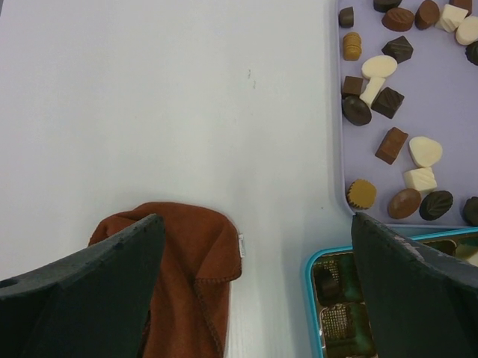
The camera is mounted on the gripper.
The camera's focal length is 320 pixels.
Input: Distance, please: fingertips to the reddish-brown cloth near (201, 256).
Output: 0.195 metres.
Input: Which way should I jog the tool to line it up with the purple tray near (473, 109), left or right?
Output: Right.
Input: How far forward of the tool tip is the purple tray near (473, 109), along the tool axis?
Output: 0.210 metres.
